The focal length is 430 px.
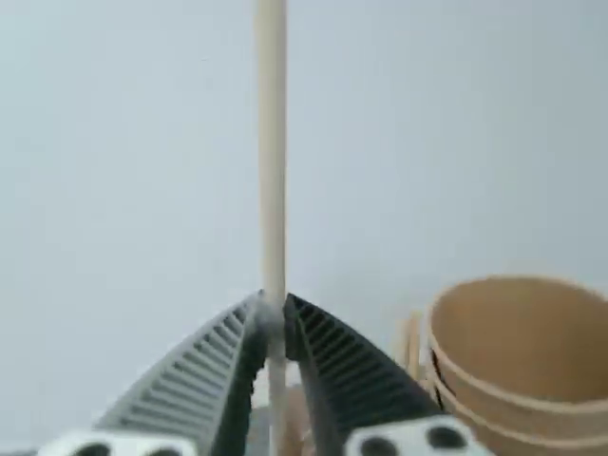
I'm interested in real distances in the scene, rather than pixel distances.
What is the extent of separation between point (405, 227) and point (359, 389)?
0.958 feet

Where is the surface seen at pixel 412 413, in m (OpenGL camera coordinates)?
(0.021, -0.035, -0.081)

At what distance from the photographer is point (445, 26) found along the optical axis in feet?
1.014

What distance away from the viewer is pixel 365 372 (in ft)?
0.301

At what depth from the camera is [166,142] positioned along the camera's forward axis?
306mm

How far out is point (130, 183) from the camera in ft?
1.025

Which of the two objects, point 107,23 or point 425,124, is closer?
point 107,23

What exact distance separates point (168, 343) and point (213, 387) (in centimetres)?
30.5

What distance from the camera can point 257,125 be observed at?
1.018 ft

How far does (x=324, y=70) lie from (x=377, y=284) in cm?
18.7

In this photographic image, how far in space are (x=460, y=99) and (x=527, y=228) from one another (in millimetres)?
140

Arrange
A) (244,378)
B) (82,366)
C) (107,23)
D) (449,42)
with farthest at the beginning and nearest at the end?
(82,366) > (449,42) > (107,23) > (244,378)

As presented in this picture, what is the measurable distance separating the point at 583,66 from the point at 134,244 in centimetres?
38.0

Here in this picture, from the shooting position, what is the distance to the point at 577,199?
1.267ft

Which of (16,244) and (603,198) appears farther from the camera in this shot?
(603,198)

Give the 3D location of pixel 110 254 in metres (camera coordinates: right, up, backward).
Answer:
(-0.147, -0.019, -0.330)

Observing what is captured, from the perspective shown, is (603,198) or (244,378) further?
(603,198)

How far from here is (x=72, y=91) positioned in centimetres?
28.3

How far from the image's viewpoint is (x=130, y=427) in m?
0.078

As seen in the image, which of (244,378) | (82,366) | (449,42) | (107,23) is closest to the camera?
(244,378)

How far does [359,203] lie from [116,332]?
227 millimetres

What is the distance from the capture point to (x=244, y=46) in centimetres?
29.0

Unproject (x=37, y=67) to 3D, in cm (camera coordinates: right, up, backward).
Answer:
(-16.9, 10.3, -27.4)
